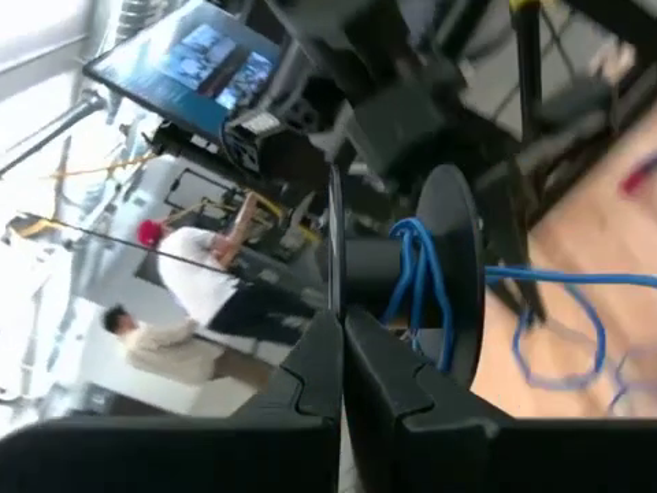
| which nearer point column 475, row 147 vs point column 378, row 473 | Point column 378, row 473. |
| point column 378, row 473 / point column 253, row 78 distance | 1.22m. |
| camera-to-point column 585, row 99 distance | 0.23m. |
| point column 609, row 245 observed depth | 0.53m. |
| nearest to cam (point column 253, row 78|point column 467, row 370) | Point column 467, row 370. |
| 3D distance between point column 475, row 147 and point column 585, row 99 | 0.06m. |
| point column 278, row 200 camera distance | 1.14m. |
